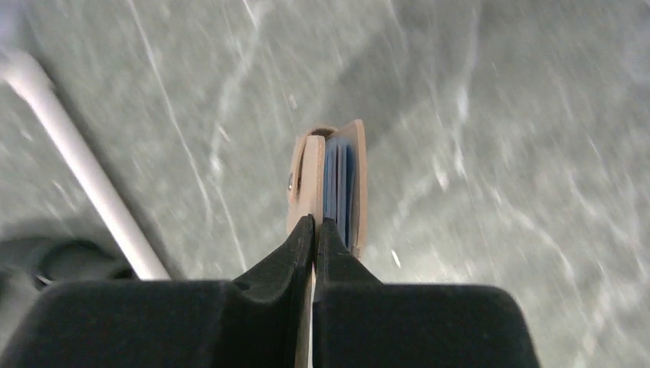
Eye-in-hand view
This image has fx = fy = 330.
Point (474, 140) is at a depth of 232 millimetres.
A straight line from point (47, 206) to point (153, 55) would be 284 millimetres long.
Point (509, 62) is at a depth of 214 millimetres.
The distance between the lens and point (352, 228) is 162 millimetres.
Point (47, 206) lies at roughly 438 millimetres from the camera.
